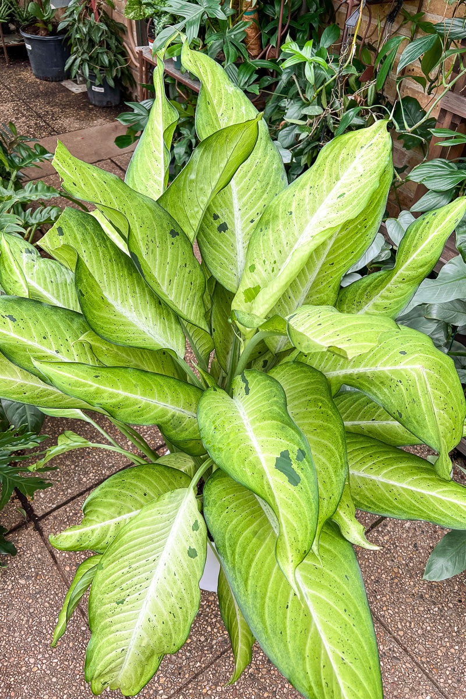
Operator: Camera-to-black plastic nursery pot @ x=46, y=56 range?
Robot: approx. 3.81 m
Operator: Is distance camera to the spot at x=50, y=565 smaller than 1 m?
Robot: nope
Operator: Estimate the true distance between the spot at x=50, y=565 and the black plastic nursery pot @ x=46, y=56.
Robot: approx. 2.95 m
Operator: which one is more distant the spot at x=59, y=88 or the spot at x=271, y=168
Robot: the spot at x=59, y=88
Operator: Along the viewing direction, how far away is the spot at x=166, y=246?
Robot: approx. 1.42 m
